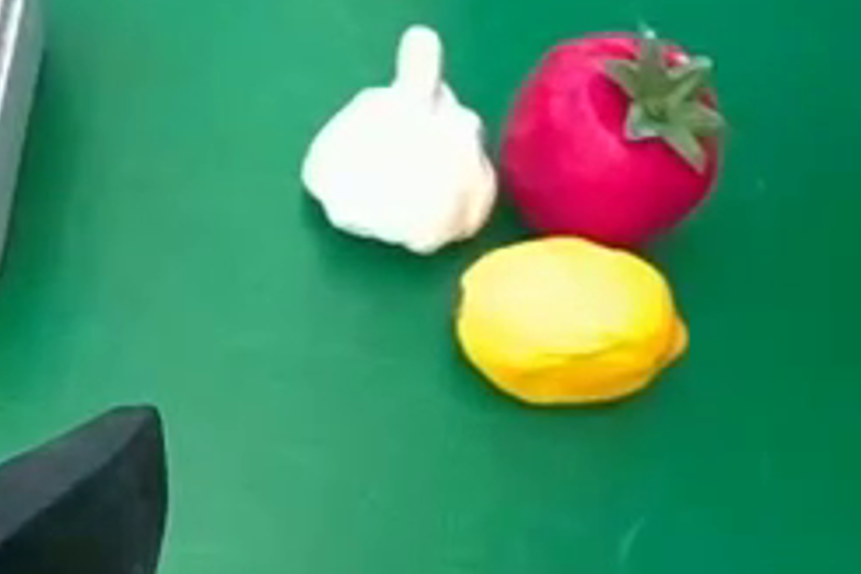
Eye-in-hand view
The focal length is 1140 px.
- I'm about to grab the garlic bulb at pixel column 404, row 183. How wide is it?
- ~5.6 centimetres
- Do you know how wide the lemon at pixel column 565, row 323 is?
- ~6.7 centimetres
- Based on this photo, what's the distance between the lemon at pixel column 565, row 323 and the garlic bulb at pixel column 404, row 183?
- ~6.6 centimetres
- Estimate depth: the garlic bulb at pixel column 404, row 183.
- ~34.7 centimetres
